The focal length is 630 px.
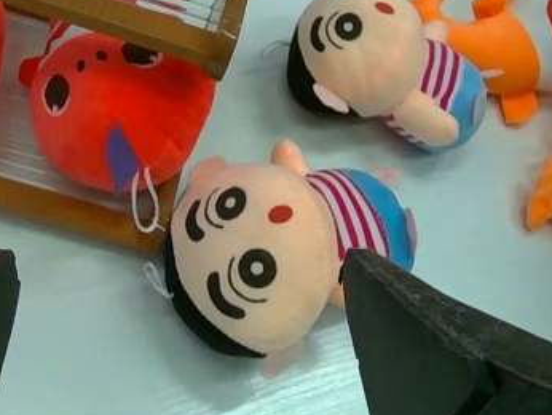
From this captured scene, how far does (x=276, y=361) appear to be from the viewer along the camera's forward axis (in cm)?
40.8

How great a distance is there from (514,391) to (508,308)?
0.449 meters

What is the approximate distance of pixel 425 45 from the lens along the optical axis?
487 mm

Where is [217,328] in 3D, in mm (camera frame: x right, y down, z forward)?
(-33, 67, 351)

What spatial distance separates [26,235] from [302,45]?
0.816 feet

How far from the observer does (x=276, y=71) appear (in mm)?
541

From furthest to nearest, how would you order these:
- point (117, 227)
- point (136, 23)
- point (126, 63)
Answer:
point (117, 227) > point (126, 63) > point (136, 23)

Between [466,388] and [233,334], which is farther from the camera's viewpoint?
[233,334]

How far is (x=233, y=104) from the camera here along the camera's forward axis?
50.5 centimetres

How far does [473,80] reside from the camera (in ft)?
1.667

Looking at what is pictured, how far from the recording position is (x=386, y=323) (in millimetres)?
120

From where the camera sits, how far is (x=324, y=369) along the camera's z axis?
417 mm

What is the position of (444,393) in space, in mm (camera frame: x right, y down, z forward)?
(24, 26, 93)

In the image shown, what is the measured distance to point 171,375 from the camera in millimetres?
378

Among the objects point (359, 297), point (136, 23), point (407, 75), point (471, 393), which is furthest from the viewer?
point (407, 75)

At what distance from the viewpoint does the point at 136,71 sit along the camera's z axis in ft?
1.095

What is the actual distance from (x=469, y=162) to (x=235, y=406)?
307mm

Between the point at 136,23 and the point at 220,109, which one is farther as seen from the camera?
the point at 220,109

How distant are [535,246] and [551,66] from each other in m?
0.168

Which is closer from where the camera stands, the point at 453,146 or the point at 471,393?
the point at 471,393

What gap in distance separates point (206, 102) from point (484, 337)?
0.296 metres

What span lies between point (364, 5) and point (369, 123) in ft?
0.362

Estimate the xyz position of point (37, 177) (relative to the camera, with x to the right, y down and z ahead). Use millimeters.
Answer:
(-161, -20, 405)
